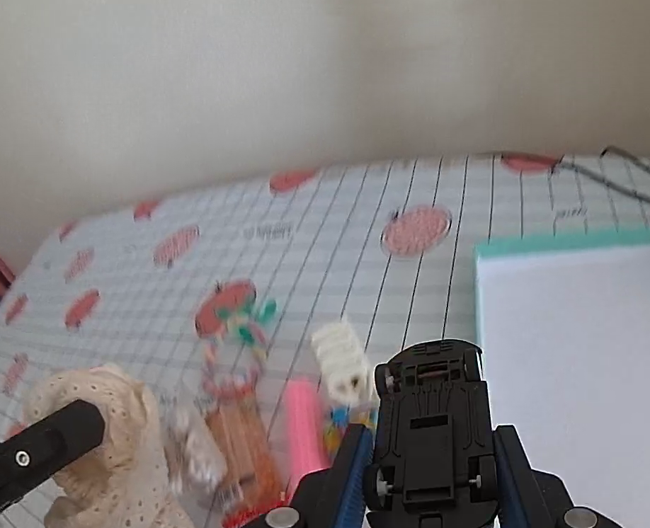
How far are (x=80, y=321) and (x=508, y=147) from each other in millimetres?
610

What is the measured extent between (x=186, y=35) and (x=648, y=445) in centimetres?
67.7

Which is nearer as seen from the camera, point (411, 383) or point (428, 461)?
point (428, 461)

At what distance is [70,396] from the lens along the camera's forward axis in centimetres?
14.2

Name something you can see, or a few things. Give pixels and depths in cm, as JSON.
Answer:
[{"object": "pink hair roller", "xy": [304, 431], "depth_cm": 26.9}, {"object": "black toy car", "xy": [432, 439], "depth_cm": 10.6}]

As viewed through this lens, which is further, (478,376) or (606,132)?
(606,132)

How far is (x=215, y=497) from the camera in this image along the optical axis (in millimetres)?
256

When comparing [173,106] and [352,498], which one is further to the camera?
[173,106]

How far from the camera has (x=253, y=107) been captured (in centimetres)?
58.7

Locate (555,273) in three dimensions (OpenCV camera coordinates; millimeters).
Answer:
(178, 4, 304)

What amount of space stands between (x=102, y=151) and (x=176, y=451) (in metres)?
0.677

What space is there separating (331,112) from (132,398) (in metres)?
0.483

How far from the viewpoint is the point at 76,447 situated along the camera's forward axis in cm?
12.8

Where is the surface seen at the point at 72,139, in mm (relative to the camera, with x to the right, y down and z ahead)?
(-521, -260, 750)

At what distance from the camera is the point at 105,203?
2.795 ft

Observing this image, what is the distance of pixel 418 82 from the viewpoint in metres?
0.487

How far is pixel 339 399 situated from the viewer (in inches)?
10.16

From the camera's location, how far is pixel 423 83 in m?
0.485
